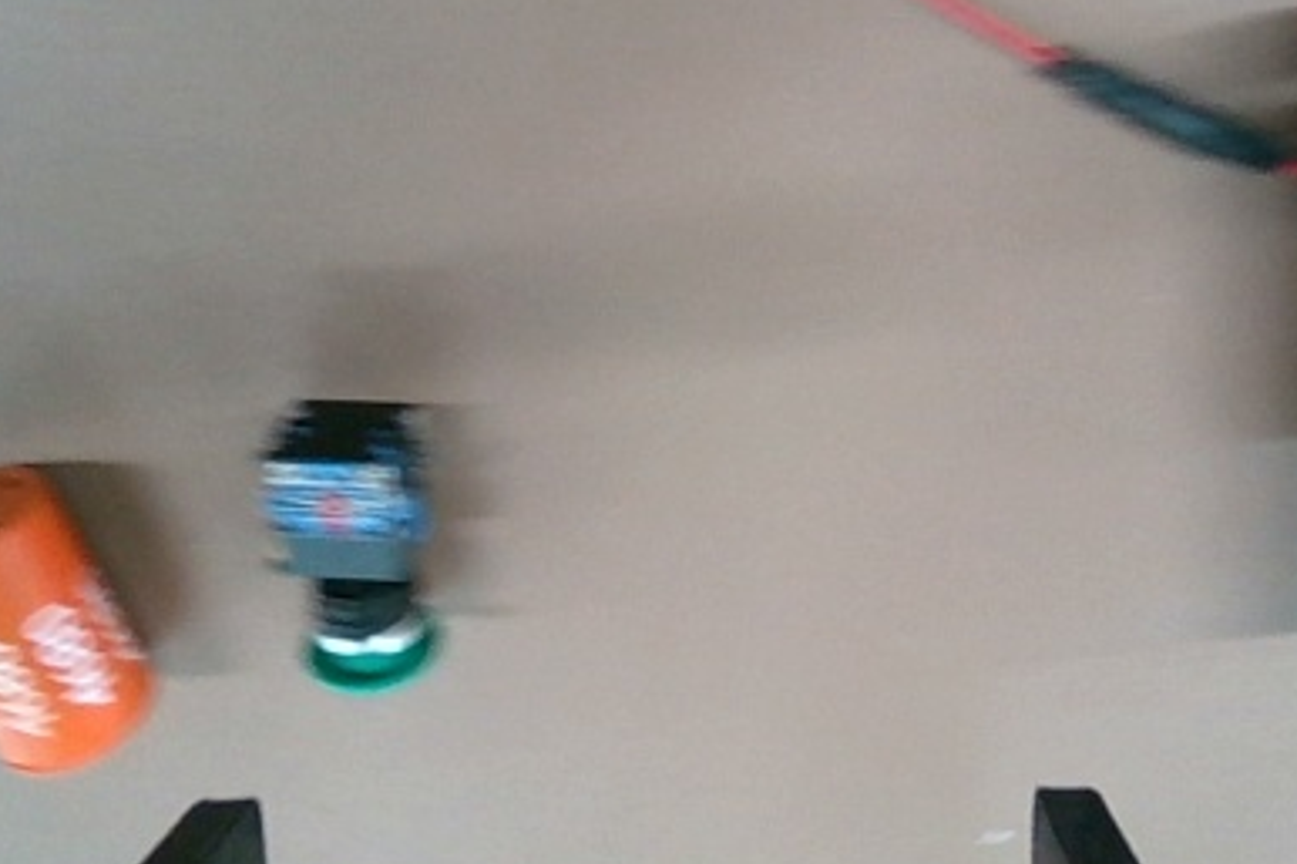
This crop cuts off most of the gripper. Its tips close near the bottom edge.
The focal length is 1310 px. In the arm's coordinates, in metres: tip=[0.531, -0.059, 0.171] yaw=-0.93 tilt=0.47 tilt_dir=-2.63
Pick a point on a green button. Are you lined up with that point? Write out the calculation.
Green button: pixel (347, 532)
Going straight down, the gripper lands at: (740, 197)
Offset right in the image: about -0.102 m
Offset up in the image: about -0.083 m
Image right, in the arm's axes = (cos(yaw), sin(yaw)) = (cos(-0.93), sin(-0.93)) = (0.598, -0.802)
Image up, in the arm's axes = (-sin(yaw), cos(yaw)) = (0.802, 0.598)
Move = offset right * image right + offset up * image up = -0.102 * (0.598, -0.802) + (-0.083) * (0.802, 0.598) = (-0.128, 0.032) m
Target = tip + move = (0.531, -0.059) + (-0.128, 0.032) = (0.403, -0.027) m
Distance to move = sqrt((-0.128)^2 + 0.032^2) = 0.132 m
Lined up (within 0.02 m)? 0.132 >= 0.02, so no
